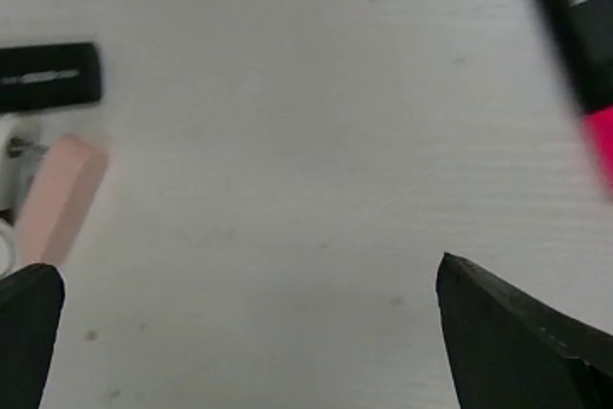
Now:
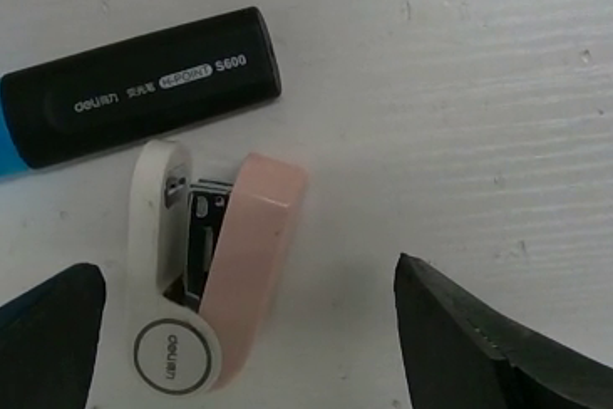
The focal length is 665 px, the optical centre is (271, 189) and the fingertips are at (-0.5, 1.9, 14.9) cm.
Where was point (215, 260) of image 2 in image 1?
[28, 196]
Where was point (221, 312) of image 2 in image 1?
[27, 230]
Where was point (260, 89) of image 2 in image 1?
[86, 95]
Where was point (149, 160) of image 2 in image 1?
[1, 124]
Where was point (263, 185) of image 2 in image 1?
[68, 155]
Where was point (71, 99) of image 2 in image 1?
out of view
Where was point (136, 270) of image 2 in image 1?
out of view
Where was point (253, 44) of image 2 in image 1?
[84, 65]
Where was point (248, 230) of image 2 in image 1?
[53, 181]
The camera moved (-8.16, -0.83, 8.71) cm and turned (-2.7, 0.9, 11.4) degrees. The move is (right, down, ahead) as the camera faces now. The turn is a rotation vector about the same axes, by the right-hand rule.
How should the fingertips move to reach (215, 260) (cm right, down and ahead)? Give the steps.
In image 1: (28, 196)
Lens distortion: small
Corrected for the turn = (28, 196) rotated by (2.7, -0.9, -11.4) degrees = (20, 214)
Parallax in x = 20 - 215 = -195 px
Pixels from centre = 20 - 271 = -251 px
Depth = (focal length × move right - pixels from centre × move ahead) / parallax = (665 × (-8.16) - (-251) × 8.71) / (-195) = (-5426.4 - (-2186.21)) / (-195) = -3240.19 / (-195) = 16.6 cm
Right of the camera = (x - centre x) × depth / focal length = (215 - 271) × 16.6 / 665 = -1.4 cm
Down from the camera = (y - centre y) × depth / focal length = (260 - 189) × 16.6 / 665 = 1.8 cm
From the fingertips = (right, down, depth) - fingertips = (-1.4, 1.8, 16.6) - (-0.5, 1.9, 14.9) = (-0.9, -0.1, 1.7) cm
Would closing now pinch that exact spot? maybe
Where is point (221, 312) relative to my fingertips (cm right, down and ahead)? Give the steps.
In image 1: (27, 230)
Lens distortion: small
Corrected for the turn = (27, 230) rotated by (2.7, -0.9, -11.4) degrees = (26, 247)
Parallax in x = 26 - 221 = -195 px
Pixels from centre = 26 - 271 = -245 px
Depth = (focal length × move right - pixels from centre × move ahead) / parallax = (665 × (-8.16) - (-245) × 8.71) / (-195) = (-5426.4 - (-2133.95)) / (-195) = -3292.45 / (-195) = 16.9 cm
Right of the camera = (x - centre x) × depth / focal length = (221 - 271) × 16.9 / 665 = -1.3 cm
Down from the camera = (y - centre y) × depth / focal length = (312 - 189) × 16.9 / 665 = 3.1 cm
From the fingertips = (right, down, depth) - fingertips = (-1.3, 3.1, 16.9) - (-0.5, 1.9, 14.9) = (-0.8, 1.2, 2.0) cm
Would closing now pinch that exact spot? no
